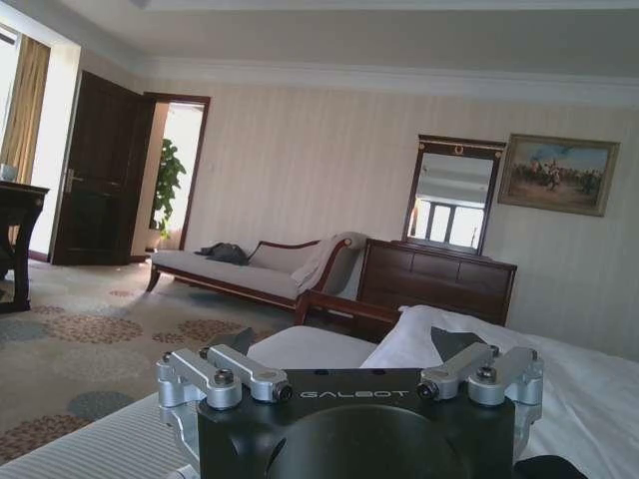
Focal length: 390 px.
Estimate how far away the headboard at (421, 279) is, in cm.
294.1
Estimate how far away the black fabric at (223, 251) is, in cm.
398.3
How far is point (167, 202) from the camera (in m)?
5.020
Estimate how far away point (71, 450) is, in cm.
65.0
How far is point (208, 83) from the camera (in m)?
4.308
